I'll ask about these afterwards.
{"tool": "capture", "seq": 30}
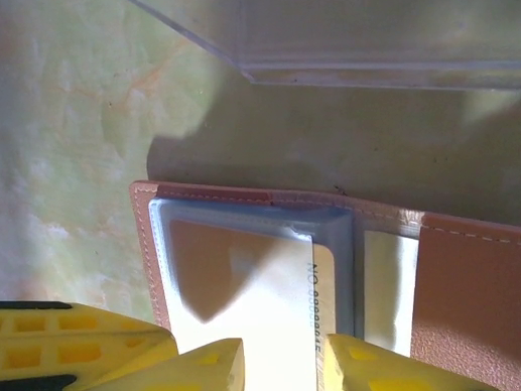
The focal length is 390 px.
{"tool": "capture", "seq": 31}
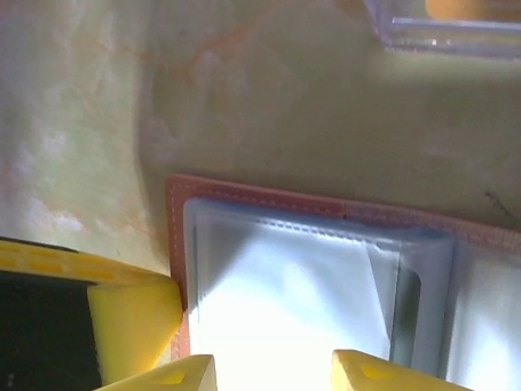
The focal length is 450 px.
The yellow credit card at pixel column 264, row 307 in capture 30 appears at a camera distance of 4 inches.
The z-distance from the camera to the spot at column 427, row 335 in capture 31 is 4 inches.
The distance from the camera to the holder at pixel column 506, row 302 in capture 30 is 3 inches.
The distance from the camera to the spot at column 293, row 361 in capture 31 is 4 inches.
